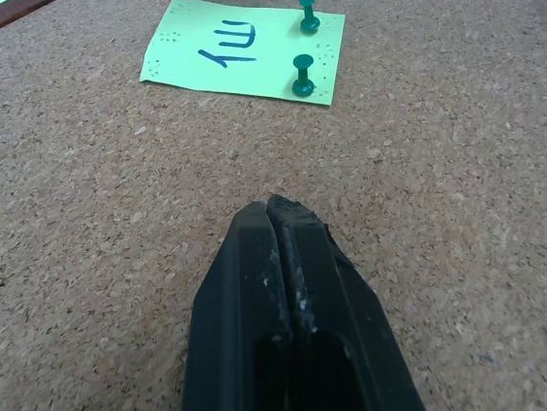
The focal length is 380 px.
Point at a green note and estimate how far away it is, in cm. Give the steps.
Location: (208, 47)
Edges: (152, 38), (338, 60)
Apparent size = sqrt((338 - 152)**2 + (60 - 38)**2) = 187 px
Physical size ~ 8.1 cm
Depth = focal length * physical size / apparent size = 380 * 8.1 / 187 = 16.5 cm
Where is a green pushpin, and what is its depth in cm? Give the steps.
Location: (302, 85)
Edges: (303, 54), (303, 96)
Apparent size = 96 - 54 = 42 px
Physical size ~ 1.5 cm
Depth = focal length * physical size / apparent size = 380 * 1.5 / 42 = 13.6 cm
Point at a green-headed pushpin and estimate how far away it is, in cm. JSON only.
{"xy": [309, 25], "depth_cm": 16.5}
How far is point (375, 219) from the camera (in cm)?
10.7
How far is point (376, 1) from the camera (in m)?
0.18
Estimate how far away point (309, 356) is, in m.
0.06
